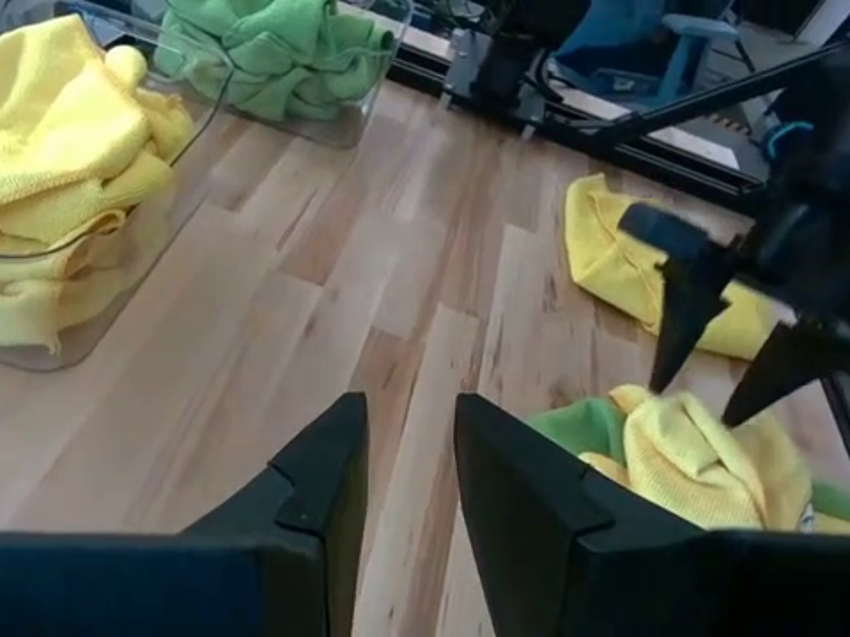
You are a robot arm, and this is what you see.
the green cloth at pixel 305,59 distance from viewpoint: 20.9 in
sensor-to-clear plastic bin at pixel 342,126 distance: 23.5 in
